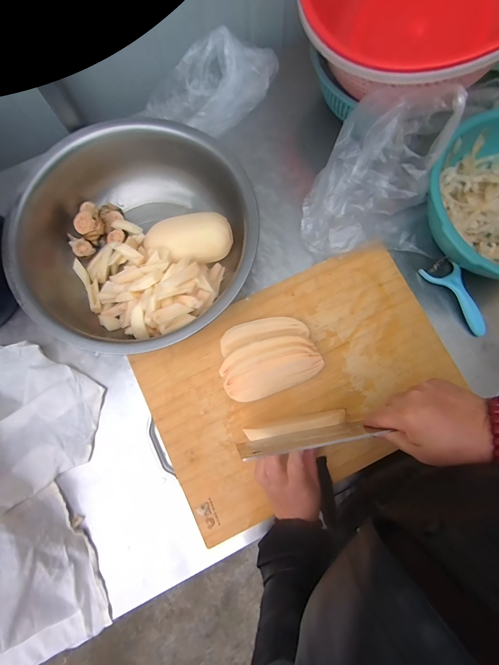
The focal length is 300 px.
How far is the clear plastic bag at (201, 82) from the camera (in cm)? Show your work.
Edges: (227, 28), (154, 118)
Physical size: about 22.3 cm
Apparent size = sqrt((227 - 154)^2 + (118 - 28)^2) = 116 px
Distance = focal length * physical size / apparent size = 300 * 22.3 / 116 = 57.7 cm
